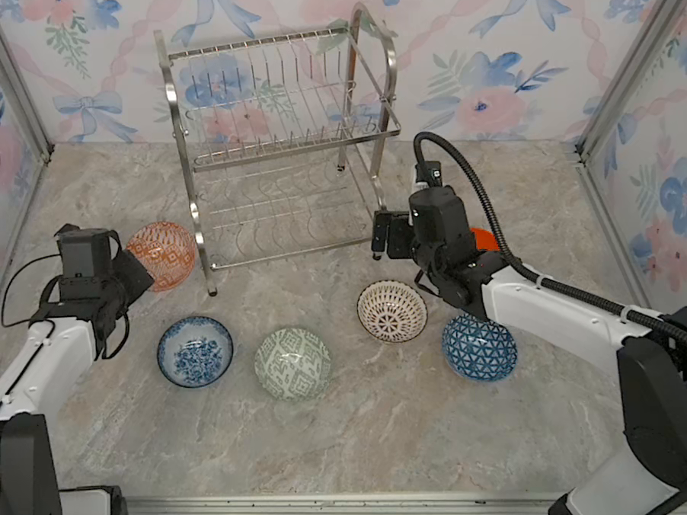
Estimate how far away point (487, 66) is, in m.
1.11
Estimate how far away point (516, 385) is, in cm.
90.4
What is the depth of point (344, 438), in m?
0.85
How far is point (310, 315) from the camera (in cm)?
97.9
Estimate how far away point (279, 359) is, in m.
0.91
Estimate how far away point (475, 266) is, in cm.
67.9
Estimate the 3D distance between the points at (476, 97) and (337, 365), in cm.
62.2
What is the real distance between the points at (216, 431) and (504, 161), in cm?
79.6
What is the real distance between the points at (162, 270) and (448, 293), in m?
0.47
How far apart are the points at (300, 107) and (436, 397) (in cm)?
58.7
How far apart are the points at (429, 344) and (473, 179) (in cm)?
40.2
